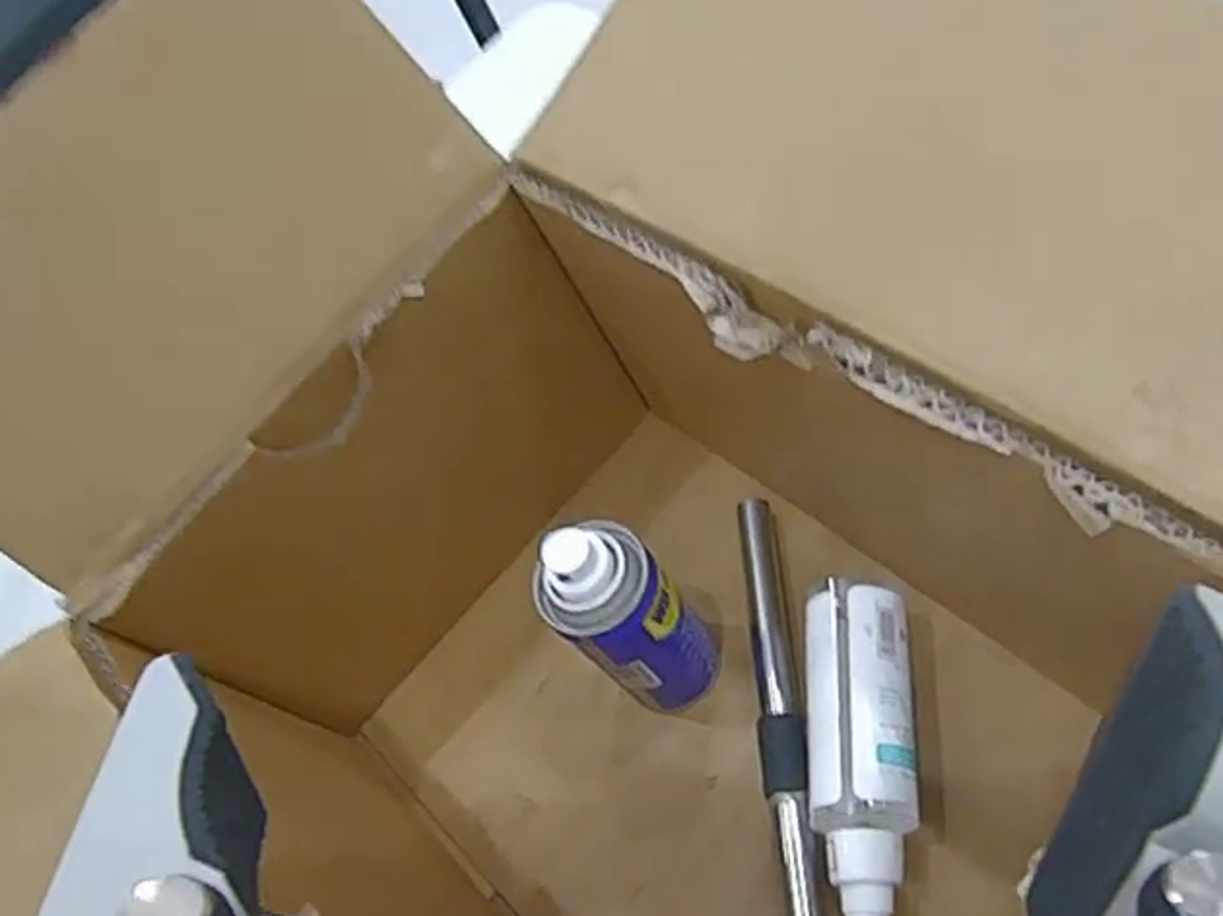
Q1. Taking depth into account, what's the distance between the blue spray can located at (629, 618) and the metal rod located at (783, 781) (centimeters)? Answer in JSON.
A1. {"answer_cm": 9}

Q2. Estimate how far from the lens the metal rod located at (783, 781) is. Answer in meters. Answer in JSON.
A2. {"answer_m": 0.36}

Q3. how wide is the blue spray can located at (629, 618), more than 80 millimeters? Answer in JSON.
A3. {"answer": false}

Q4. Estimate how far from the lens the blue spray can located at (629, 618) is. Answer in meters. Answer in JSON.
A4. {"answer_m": 0.32}

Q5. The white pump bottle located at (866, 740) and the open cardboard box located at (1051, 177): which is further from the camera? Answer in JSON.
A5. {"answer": "white pump bottle"}

